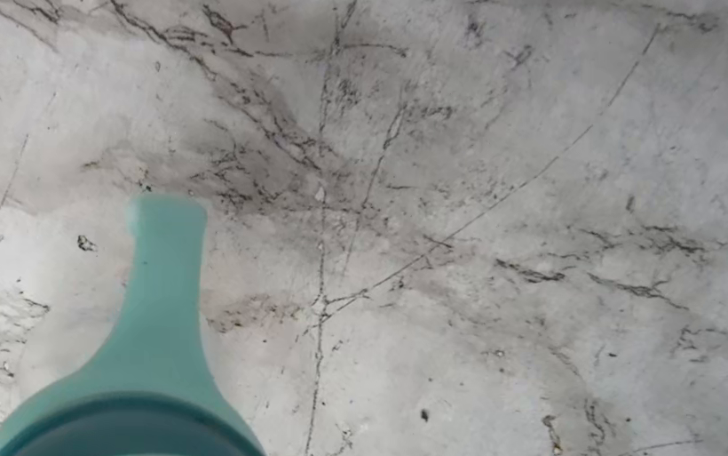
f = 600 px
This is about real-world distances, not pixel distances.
> How far from the point at 236,157 is the point at 550,154?
5 inches
> Along the viewing direction, how far away is the point at 432,199?
Estimated at 10 inches.
> Find the distance between the point at 550,154 and the camera.
About 11 inches.
> Could you work out the distance between the point at 432,199 and the point at 638,244?
approx 4 inches
